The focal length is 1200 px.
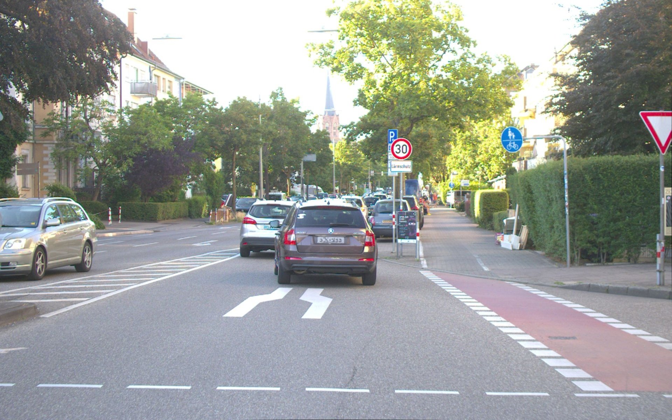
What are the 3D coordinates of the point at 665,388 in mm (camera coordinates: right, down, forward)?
(2816, 1538, 10172)

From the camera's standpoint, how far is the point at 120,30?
47013 mm

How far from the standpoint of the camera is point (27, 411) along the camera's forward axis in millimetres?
8510

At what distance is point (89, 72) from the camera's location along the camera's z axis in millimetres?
45110

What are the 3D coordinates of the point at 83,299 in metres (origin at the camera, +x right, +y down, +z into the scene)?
(-3.71, 1.38, 17.74)

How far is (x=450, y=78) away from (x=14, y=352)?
37808 mm

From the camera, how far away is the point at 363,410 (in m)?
8.79

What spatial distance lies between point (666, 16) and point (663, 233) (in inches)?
476

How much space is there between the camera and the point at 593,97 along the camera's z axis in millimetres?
37528

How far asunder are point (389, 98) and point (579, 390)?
129 ft

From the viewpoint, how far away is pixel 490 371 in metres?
11.0

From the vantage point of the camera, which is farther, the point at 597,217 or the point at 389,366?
the point at 597,217

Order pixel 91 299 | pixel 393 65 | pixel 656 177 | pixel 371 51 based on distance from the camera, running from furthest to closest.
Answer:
pixel 371 51 → pixel 393 65 → pixel 656 177 → pixel 91 299

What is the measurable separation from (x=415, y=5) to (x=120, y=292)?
95.7 ft

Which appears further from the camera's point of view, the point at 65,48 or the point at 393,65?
the point at 393,65

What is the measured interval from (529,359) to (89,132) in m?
57.0

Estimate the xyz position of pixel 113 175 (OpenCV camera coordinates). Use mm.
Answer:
(-12566, -1713, 68492)

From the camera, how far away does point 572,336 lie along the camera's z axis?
14084 mm

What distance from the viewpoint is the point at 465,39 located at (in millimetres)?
45309

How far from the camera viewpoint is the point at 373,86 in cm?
4971

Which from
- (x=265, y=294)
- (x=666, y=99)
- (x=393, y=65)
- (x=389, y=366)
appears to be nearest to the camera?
(x=389, y=366)

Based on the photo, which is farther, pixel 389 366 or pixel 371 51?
pixel 371 51

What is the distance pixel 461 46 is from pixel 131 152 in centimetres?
2883
